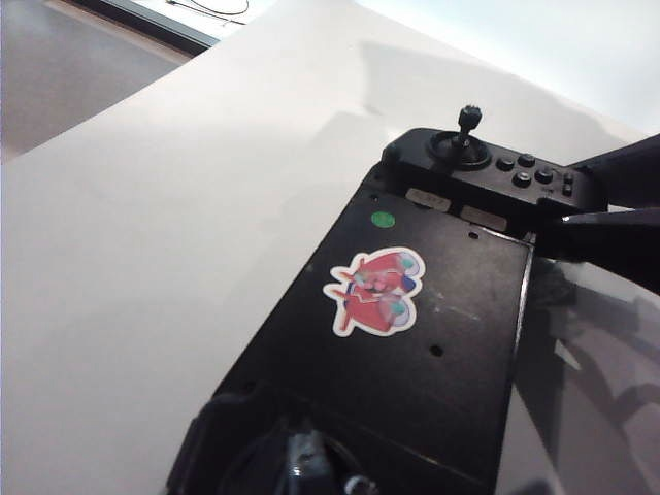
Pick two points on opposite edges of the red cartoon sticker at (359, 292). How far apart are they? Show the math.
True size ≈ 3.5 cm
Edge pixels: (325, 293), (419, 291)
Size in the image = √((419 − 325)² + (293 − 291)²) = 94 px
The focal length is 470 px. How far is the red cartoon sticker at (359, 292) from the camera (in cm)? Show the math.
Depth = focal length × true size / size in the image = 470 × 3.5 / 94 = 17.5 cm
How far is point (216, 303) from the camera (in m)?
0.180
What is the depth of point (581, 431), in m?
0.183
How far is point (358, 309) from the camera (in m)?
0.159
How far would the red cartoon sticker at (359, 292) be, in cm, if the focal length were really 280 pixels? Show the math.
Depth = focal length × true size / size in the image = 280 × 3.5 / 94 = 10.4 cm
